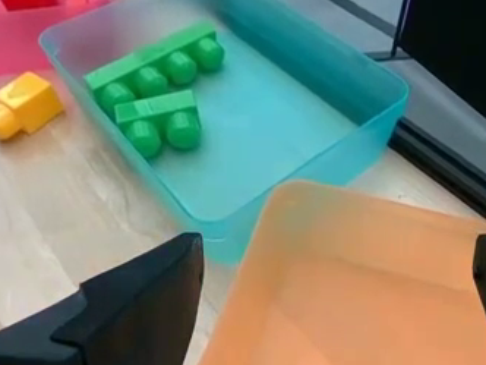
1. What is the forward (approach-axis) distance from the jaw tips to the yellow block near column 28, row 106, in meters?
That'd be 0.290 meters.
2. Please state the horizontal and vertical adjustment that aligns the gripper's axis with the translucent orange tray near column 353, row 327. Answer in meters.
Shift 0.023 meters right and 0.143 meters down.
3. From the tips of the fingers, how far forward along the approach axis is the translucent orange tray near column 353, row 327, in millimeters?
Approximately 149 millimeters.
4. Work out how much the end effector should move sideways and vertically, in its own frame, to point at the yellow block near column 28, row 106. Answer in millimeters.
You'd move 237 millimeters left and 33 millimeters down.
